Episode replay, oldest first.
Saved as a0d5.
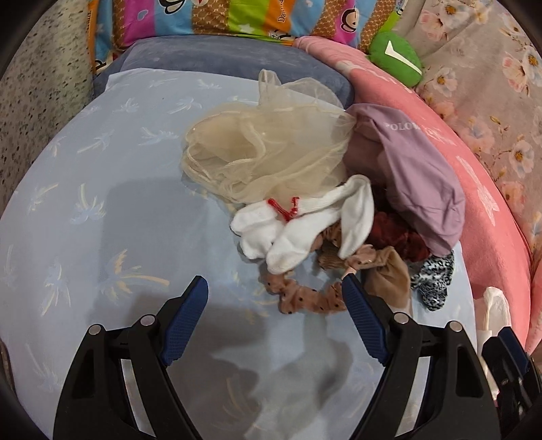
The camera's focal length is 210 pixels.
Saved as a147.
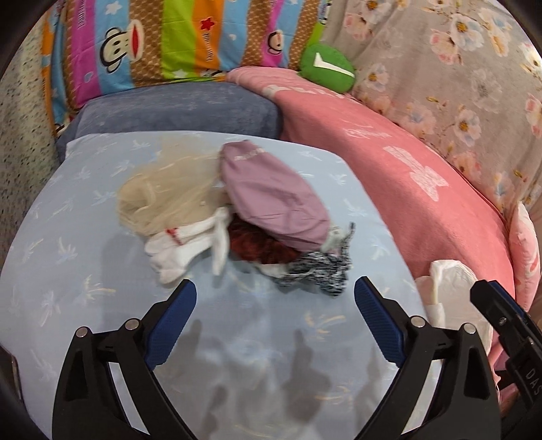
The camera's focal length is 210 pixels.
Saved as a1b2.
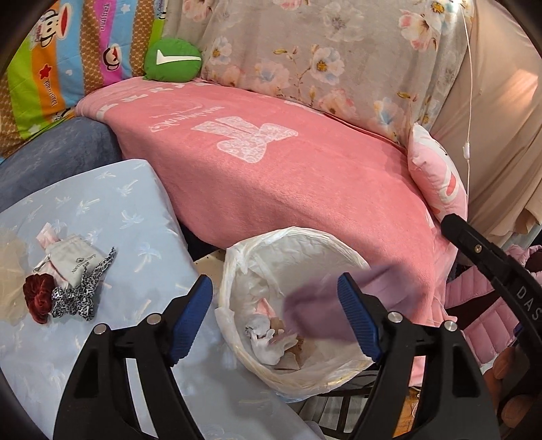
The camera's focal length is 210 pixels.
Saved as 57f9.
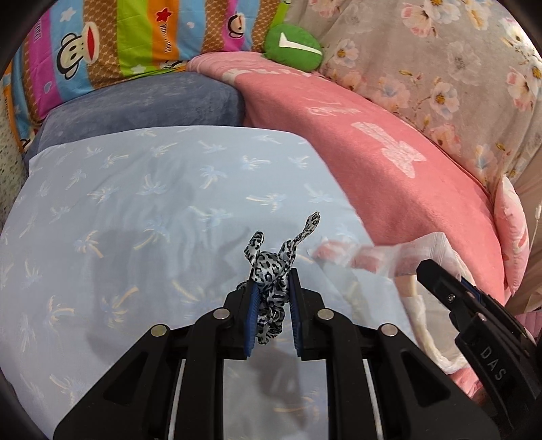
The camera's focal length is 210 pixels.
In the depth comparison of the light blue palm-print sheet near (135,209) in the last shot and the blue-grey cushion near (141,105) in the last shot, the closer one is the light blue palm-print sheet.
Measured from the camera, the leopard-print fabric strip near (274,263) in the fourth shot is eleven centimetres away.
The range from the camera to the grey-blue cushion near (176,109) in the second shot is fifty centimetres.
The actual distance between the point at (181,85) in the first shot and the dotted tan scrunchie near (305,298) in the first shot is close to thirty-four centimetres.
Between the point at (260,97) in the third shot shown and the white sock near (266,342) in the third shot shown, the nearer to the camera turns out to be the white sock near (266,342) in the third shot shown.
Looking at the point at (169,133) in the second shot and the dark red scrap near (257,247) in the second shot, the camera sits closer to the dark red scrap near (257,247) in the second shot.
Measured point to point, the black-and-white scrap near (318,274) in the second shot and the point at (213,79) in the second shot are one hundred one centimetres apart.
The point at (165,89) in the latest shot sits fifty-four centimetres from the camera.
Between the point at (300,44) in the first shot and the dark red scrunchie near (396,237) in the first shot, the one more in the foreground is the dark red scrunchie near (396,237) in the first shot.
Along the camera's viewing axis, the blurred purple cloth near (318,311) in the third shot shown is forty-one centimetres out.
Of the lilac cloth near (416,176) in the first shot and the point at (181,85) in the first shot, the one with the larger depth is the point at (181,85) in the first shot.
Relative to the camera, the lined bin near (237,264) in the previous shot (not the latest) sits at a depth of twenty-seven centimetres.
